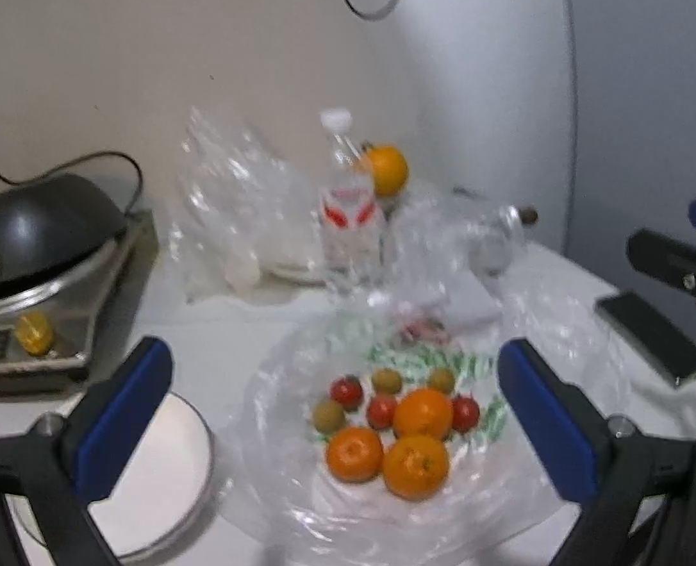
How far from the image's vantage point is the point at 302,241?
48.4 centimetres

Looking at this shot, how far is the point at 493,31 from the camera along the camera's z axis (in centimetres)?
66.7

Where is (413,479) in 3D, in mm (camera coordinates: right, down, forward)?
(41, 124, 223)

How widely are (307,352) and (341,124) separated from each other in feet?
0.733

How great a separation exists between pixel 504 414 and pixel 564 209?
821 millimetres

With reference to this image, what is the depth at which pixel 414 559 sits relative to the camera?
19.5cm

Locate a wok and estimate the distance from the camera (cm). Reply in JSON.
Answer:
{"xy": [41, 222], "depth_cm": 38.5}

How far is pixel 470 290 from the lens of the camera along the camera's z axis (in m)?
0.369

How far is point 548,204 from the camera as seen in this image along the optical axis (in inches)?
35.09

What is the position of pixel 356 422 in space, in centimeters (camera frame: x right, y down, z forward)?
(0.7, 11.4, 30.7)

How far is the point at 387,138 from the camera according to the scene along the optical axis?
2.350ft

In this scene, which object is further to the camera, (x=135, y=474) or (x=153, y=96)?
(x=153, y=96)

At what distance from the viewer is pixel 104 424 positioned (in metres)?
0.072

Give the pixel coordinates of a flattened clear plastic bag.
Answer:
[400, 524]

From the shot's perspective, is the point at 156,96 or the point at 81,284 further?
the point at 156,96

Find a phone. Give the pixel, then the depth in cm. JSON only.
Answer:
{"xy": [654, 338], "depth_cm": 32.5}

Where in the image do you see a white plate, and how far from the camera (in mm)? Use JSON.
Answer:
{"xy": [157, 466], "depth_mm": 255}

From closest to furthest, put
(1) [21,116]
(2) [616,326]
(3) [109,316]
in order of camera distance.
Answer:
(2) [616,326], (3) [109,316], (1) [21,116]

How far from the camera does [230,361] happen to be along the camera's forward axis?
1.272 ft

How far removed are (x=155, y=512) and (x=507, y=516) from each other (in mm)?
234

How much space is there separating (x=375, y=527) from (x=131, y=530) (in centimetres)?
16.4
